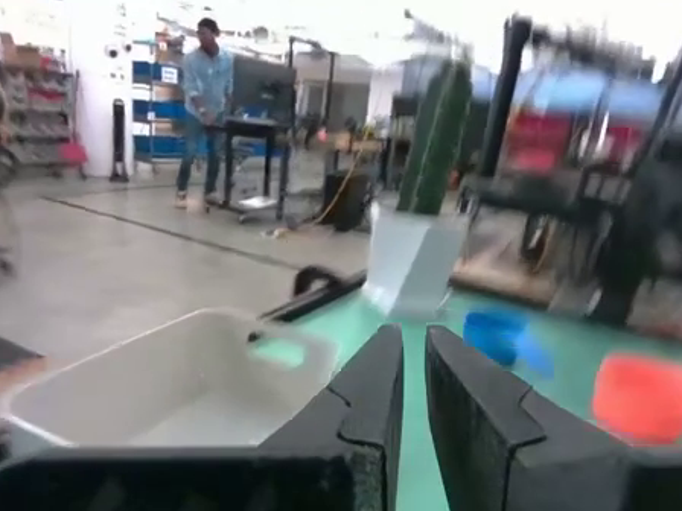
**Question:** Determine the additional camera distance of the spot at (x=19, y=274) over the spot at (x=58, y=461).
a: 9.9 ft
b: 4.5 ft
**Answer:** a

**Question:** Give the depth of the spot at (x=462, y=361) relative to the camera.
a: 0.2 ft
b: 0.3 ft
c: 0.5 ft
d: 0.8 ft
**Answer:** b

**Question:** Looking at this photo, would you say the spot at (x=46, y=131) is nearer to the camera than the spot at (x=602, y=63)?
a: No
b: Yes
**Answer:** a

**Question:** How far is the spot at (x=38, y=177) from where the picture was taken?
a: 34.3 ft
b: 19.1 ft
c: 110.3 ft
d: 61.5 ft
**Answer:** b

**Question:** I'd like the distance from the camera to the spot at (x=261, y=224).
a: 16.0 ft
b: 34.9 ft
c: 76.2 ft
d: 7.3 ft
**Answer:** a

